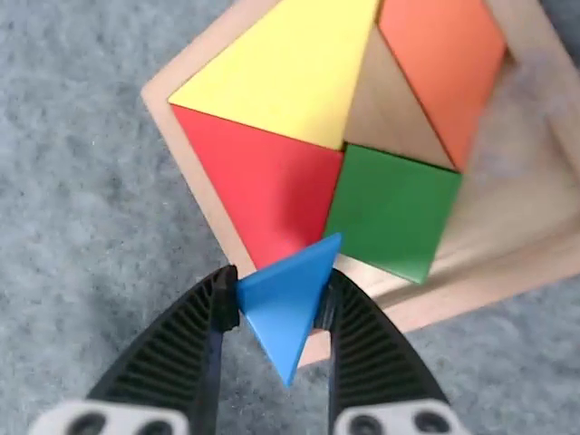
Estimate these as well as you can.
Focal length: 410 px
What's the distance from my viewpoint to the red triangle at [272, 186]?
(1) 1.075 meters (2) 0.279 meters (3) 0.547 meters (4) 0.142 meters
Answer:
(4) 0.142 meters
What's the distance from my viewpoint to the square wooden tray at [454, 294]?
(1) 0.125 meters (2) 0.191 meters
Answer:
(1) 0.125 meters
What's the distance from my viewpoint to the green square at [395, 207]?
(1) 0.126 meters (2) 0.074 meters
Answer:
(1) 0.126 meters
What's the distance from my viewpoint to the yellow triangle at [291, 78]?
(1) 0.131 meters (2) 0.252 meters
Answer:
(1) 0.131 meters
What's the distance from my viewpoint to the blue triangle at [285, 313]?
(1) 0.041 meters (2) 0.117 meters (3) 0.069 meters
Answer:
(2) 0.117 meters
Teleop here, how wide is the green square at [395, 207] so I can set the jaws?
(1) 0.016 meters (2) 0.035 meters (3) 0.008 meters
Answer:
(2) 0.035 meters
